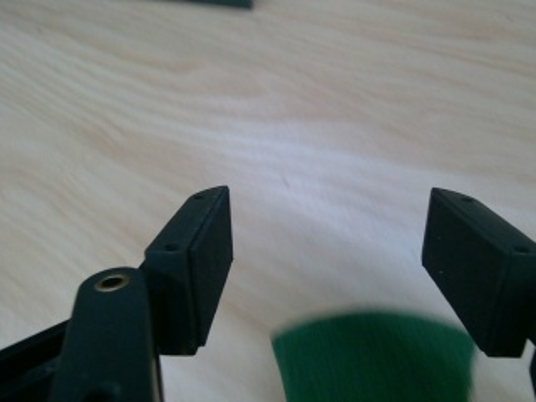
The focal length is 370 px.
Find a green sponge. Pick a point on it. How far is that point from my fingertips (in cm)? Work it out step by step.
Where the fingertips would meet: at (328, 222), depth ~ 11.2 cm
Green sponge: at (372, 355), depth ~ 13.1 cm
Ahead = object depth - fingertip depth = 13.1 - 11.2 = 1.9 cm
Right of the fingertips ~ 1.8 cm
Down from the fingertips ~ 5.0 cm
Distance = sqrt(ahead**2 + right**2 + down**2) = sqrt(1.9**2 + 1.8**2 + 5.0**2) = 5.6 cm
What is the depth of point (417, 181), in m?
0.192
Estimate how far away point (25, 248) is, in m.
0.192
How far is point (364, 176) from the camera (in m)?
0.196
